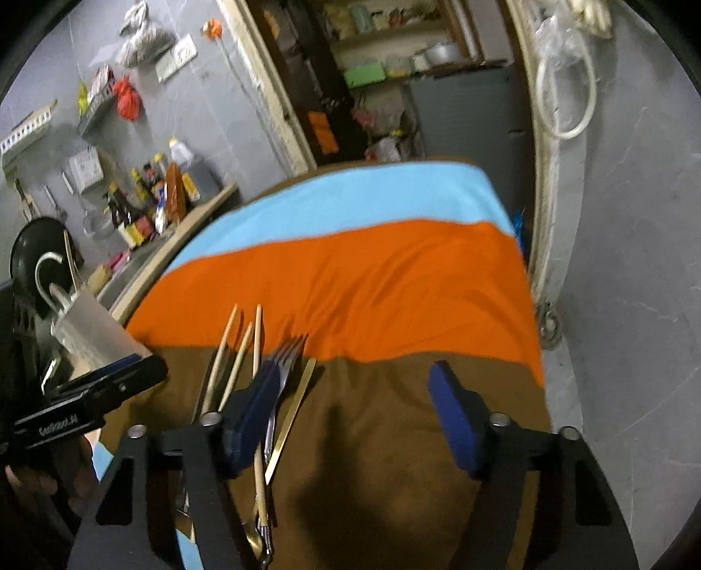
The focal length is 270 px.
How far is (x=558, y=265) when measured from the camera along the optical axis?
748 mm

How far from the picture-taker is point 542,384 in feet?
0.432

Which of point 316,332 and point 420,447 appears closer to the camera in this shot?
point 420,447

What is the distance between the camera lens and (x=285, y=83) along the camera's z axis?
59.0 centimetres

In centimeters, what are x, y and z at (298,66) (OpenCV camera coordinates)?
(-28.6, -119.8, 100.8)

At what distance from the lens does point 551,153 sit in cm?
50.1

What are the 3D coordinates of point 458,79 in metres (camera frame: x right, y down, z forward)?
(0.376, -0.774, 0.673)

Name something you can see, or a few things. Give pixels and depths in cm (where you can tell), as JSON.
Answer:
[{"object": "gold utensil", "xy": [292, 417], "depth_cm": 15.2}, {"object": "fork", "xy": [284, 367]}]

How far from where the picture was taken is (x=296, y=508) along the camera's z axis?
10.9cm

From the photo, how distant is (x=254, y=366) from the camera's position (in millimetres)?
186

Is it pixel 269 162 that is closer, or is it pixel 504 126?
pixel 269 162

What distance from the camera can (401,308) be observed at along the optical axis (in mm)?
195

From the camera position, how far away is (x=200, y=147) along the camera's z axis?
66.3 cm

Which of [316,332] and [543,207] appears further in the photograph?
[543,207]

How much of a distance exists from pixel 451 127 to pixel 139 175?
47.03 inches

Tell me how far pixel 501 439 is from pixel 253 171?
33.63 inches

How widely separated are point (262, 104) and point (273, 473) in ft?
2.569

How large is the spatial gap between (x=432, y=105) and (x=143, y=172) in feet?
3.667
